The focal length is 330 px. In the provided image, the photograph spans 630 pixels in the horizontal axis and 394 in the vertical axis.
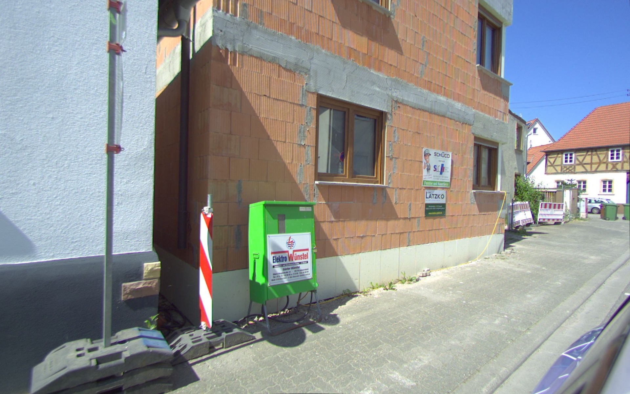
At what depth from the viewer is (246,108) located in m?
3.81

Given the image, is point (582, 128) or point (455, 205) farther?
point (582, 128)

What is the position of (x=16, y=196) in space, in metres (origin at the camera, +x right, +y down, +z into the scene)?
(-2.02, 0.02, 2.24)

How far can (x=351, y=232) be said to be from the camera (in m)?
4.93

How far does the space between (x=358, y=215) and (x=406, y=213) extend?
48.2 inches

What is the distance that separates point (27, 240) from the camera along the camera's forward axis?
228 cm

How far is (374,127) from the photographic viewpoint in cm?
548

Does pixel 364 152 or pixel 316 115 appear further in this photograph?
pixel 364 152

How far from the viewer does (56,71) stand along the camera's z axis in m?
2.37

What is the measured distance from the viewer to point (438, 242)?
21.2 ft

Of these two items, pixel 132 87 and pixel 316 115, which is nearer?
pixel 132 87

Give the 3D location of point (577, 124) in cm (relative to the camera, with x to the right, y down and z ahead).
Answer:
(2941, -727, 3595)

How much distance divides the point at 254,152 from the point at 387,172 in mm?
2512

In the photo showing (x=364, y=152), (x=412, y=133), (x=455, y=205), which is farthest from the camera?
(x=455, y=205)

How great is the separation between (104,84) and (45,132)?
0.54 meters

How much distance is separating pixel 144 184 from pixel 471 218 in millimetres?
6768

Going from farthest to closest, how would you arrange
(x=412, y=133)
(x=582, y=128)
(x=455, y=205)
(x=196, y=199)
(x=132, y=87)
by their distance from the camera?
(x=582, y=128) > (x=455, y=205) > (x=412, y=133) > (x=196, y=199) > (x=132, y=87)

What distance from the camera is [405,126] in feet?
18.8

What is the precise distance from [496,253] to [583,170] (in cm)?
3538

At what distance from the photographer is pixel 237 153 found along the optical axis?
3780 mm

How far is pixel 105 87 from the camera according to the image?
256 cm

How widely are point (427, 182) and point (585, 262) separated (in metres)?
4.31

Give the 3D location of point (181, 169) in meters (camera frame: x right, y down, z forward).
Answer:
(-1.73, -0.30, 4.34)
